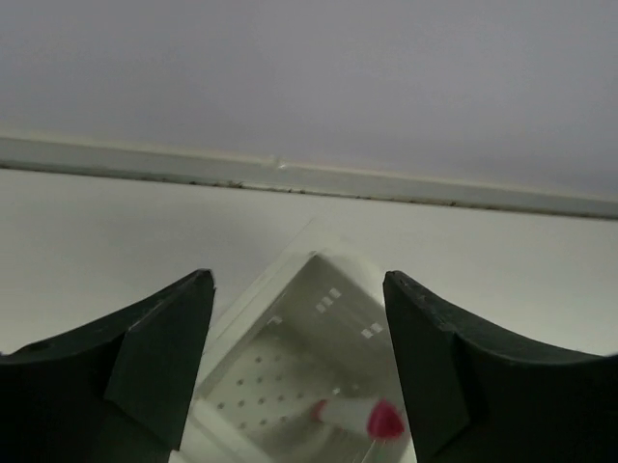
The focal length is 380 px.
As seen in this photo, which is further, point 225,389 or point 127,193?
point 127,193

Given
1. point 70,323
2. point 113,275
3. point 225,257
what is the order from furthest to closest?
point 225,257
point 113,275
point 70,323

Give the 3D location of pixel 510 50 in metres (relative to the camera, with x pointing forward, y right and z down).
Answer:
(0.273, 0.145, -0.136)

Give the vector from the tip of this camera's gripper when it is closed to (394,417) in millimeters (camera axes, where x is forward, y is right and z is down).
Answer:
(9, 41, 60)

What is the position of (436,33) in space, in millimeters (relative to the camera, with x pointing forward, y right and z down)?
(256, 86, -140)

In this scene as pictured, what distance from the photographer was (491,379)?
0.061m

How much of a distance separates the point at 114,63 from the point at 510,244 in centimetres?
38.3

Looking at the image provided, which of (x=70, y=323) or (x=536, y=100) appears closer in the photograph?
(x=70, y=323)

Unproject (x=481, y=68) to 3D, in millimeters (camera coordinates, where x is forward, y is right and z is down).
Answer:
(285, 129, -128)

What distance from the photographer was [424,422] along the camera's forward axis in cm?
9.8

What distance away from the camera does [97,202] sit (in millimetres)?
291

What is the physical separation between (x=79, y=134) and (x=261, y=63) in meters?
0.169

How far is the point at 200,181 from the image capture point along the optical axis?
0.329m

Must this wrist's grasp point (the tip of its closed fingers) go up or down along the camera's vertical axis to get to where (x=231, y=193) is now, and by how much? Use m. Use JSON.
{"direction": "up", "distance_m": 0.054}

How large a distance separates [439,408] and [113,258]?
25.8 cm

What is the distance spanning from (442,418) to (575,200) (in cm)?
47.8

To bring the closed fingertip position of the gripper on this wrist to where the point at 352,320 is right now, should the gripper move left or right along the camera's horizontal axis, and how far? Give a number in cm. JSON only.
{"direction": "right", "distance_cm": 2.6}

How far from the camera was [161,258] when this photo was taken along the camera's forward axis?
284 mm

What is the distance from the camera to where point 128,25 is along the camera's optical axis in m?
0.236

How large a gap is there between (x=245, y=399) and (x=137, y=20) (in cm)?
24.4

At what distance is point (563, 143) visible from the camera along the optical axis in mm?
370

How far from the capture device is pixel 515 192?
16.89 inches

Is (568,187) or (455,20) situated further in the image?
(568,187)

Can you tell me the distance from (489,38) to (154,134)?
0.269 meters

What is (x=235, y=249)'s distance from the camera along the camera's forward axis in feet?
0.995

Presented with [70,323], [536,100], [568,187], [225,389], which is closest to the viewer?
[225,389]

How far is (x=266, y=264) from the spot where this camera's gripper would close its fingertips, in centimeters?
15.8
